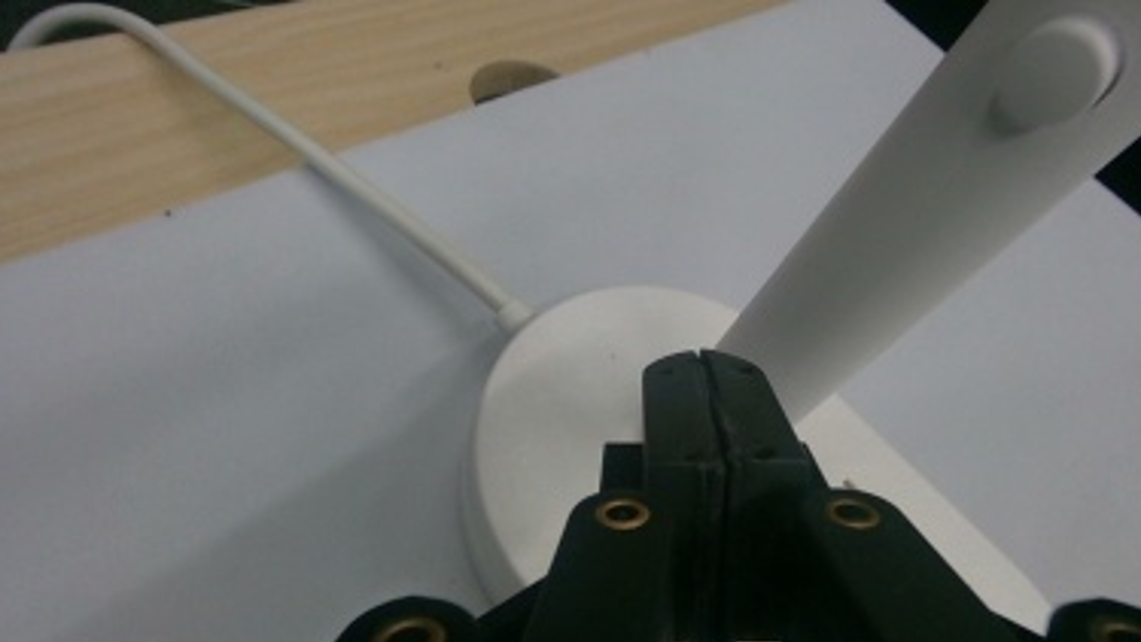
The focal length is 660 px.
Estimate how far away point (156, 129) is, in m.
0.216
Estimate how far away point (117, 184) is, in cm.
20.2
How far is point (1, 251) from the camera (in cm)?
18.2
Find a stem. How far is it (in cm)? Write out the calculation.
Position in the image: (905, 196)
Opposite edges: (925, 86), (1036, 219)
Apparent size = sqrt((1036 - 925)^2 + (219 - 86)^2) = 173 px
Actual size: about 2.1 cm
Depth = focal length * actual size / apparent size = 660 * 2.1 / 173 = 8.0 cm
